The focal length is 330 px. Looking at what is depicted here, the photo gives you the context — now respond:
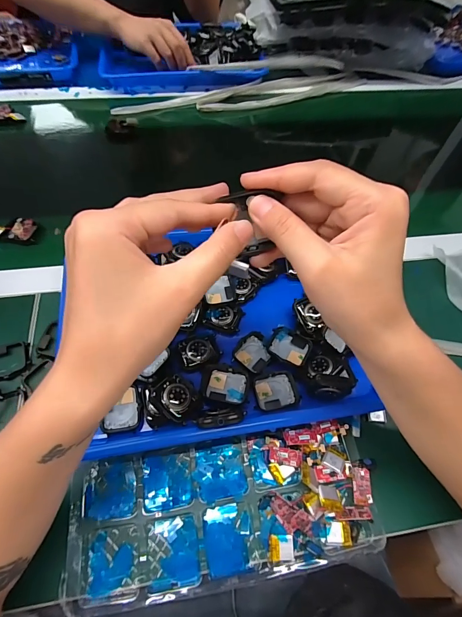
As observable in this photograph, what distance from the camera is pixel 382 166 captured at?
4.826ft

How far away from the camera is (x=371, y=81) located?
2.296ft

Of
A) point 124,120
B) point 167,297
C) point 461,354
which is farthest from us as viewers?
point 124,120

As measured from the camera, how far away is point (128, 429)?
309 millimetres

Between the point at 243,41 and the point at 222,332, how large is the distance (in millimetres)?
638

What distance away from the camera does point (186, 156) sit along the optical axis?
43.67 inches

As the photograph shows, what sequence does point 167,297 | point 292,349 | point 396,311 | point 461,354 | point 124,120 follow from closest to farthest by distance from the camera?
point 167,297, point 396,311, point 292,349, point 461,354, point 124,120

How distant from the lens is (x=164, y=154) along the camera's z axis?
1.111 meters

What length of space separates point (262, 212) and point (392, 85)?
73.9 centimetres

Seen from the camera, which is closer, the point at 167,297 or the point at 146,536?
the point at 167,297

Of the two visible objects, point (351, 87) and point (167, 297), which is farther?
point (351, 87)

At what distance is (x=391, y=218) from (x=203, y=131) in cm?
102.8

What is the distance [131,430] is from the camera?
12.20 inches

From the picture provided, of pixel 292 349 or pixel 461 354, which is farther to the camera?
pixel 461 354

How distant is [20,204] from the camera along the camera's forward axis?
151.6 cm

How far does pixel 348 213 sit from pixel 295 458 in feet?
0.770

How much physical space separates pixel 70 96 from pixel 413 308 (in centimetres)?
71.4

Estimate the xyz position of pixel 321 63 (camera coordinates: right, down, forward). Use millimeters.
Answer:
(182, -494, 669)

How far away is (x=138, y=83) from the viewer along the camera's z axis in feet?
2.122

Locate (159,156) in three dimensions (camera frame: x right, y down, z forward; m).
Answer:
(-0.243, -0.513, 1.120)

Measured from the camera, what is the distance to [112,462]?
1.024 feet

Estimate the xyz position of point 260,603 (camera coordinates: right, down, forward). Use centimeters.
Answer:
(3.6, 36.4, 41.0)

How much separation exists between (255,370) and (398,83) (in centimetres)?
73.1
